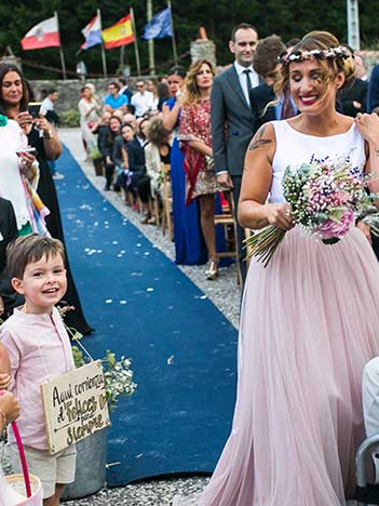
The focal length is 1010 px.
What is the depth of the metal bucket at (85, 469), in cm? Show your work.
Edge pixels: (107, 430), (64, 500)
Physical size: about 40.1 cm
Apparent size = sqrt((107 - 64)^2 + (500 - 430)^2) = 82 px
Distance from the camera = focal length * physical size / apparent size = 1010 * 40.1 / 82 = 493.9 cm
